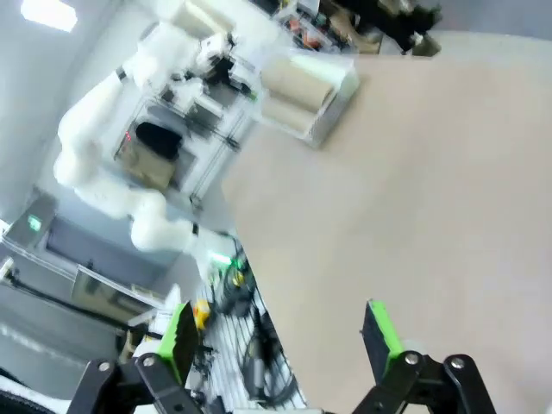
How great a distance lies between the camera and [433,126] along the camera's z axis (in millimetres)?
445

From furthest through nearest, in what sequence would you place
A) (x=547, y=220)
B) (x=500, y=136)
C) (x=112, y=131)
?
1. (x=112, y=131)
2. (x=500, y=136)
3. (x=547, y=220)

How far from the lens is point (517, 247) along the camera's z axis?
0.887 feet

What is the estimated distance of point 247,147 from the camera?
1.138 m

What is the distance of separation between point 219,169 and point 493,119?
14.080 feet

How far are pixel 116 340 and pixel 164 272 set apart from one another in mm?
1938

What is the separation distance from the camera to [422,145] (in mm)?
452

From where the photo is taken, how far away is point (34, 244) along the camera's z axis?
330.5 cm

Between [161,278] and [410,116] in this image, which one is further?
[161,278]

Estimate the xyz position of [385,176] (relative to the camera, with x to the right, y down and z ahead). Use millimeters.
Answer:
(181, -70, 495)

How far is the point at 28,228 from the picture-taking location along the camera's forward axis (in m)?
3.378

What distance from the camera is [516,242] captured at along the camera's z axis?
0.274 metres

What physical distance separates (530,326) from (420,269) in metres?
0.168

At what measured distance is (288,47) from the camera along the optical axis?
12.923 feet

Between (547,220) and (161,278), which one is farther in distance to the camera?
(161,278)

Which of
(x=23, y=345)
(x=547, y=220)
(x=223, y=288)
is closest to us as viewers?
(x=547, y=220)

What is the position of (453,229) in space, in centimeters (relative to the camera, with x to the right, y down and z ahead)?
(22.3, 1.4, 35.3)

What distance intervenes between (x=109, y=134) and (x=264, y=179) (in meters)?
3.838

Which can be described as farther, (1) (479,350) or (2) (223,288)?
(2) (223,288)

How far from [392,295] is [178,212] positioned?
4119mm

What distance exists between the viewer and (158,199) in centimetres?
105.0

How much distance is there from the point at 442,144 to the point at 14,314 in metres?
3.487

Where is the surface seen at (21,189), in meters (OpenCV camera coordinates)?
(-3.499, -0.400, 3.250)
